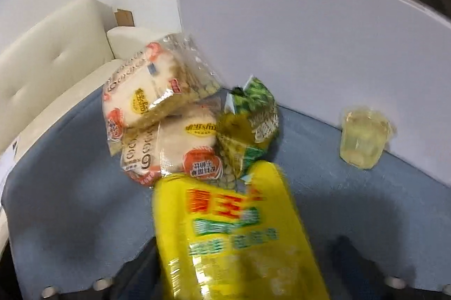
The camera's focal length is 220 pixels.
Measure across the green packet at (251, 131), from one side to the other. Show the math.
True span ≈ 3.7 cm
Edge pixels: (224, 106), (268, 147)
Apparent span = √((268 - 224)² + (147 - 106)²) = 60 px
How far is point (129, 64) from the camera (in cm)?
13.5
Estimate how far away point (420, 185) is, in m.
0.129
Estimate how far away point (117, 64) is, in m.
0.807
